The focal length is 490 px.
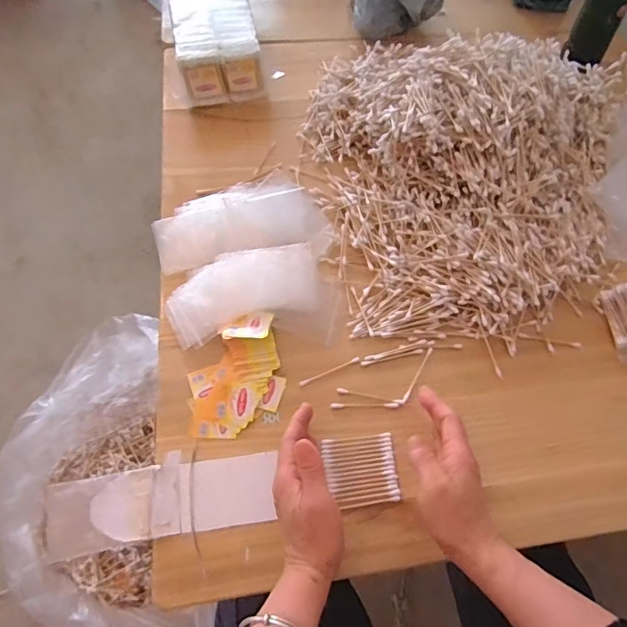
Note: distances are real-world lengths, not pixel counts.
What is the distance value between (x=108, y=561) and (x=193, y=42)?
31.31 inches

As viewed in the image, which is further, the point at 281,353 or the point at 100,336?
the point at 100,336

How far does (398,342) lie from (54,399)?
2.232 ft

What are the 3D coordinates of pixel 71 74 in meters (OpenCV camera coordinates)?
(-0.763, -0.758, 1.633)

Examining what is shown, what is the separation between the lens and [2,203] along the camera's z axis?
1.38 m

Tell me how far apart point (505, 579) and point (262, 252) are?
1.261ft

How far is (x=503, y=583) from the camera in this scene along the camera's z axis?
1.134ft

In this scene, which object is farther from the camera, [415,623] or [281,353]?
[415,623]

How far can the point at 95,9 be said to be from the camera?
69.94 inches

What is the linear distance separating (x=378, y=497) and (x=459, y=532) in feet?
0.32

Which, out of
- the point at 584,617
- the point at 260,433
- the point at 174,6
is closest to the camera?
the point at 584,617

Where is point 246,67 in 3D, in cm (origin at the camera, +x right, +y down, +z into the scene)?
(-8.9, -33.3, 68.0)

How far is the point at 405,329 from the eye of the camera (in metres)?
0.53

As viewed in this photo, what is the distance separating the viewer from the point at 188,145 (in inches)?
27.18

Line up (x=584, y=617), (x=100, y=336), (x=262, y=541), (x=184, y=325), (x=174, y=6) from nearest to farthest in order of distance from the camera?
1. (x=584, y=617)
2. (x=262, y=541)
3. (x=184, y=325)
4. (x=174, y=6)
5. (x=100, y=336)

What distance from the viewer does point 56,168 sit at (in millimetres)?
1404

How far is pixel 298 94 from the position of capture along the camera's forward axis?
0.73 meters

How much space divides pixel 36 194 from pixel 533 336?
4.403 ft

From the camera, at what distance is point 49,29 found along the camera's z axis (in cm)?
177.1

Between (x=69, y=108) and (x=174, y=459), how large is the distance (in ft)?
4.67

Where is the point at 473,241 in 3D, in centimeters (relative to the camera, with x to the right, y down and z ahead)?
(17.9, -7.9, 53.2)

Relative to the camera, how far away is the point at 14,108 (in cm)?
156.1

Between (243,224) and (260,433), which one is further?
(243,224)
